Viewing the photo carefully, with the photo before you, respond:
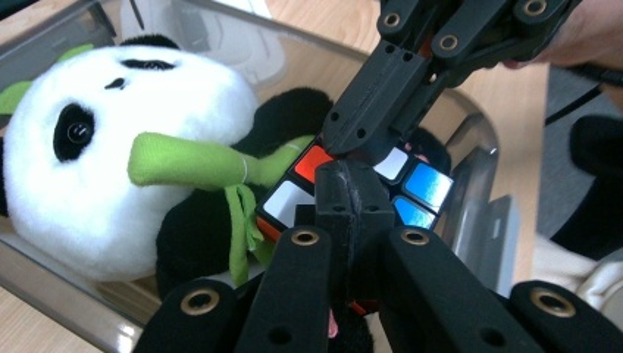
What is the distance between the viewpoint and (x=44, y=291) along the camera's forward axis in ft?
0.338

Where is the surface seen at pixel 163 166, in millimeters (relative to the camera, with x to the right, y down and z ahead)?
(-49, -3, 105)

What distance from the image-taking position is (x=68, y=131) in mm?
141

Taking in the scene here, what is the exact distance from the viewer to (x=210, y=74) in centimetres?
16.4

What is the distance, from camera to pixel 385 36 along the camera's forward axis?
106mm

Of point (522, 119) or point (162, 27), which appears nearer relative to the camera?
point (162, 27)

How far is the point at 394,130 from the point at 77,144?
13.4 cm

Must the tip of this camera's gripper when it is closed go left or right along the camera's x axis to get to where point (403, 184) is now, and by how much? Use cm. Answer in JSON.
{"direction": "right", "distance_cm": 2.5}

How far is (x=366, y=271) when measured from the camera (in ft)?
0.250

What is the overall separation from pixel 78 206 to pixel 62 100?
5.1cm

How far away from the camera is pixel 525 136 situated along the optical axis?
32.5cm

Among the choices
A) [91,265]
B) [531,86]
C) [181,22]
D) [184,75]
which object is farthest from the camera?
[531,86]

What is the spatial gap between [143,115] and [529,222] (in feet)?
0.988

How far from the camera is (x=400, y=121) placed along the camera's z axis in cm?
10.9

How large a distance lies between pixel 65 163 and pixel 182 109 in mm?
54

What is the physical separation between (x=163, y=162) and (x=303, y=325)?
79mm

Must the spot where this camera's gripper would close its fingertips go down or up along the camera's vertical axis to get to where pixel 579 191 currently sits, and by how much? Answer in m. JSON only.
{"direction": "down", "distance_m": 0.041}

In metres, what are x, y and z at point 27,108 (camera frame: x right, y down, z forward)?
(-0.130, -0.031, 0.145)

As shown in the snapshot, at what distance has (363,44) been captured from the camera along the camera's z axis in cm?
38.9

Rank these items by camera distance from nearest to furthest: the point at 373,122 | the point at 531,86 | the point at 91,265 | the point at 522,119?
the point at 373,122 → the point at 91,265 → the point at 522,119 → the point at 531,86

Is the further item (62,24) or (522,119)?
(522,119)

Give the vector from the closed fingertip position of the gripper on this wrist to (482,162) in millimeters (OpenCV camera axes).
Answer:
(69, -14, 32)

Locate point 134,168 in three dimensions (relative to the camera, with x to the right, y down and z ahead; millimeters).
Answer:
(-57, -3, 102)

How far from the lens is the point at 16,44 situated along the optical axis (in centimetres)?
16.0

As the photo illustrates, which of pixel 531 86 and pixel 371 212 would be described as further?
pixel 531 86

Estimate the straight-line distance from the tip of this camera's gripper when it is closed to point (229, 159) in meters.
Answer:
0.045

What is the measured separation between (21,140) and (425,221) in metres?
0.174
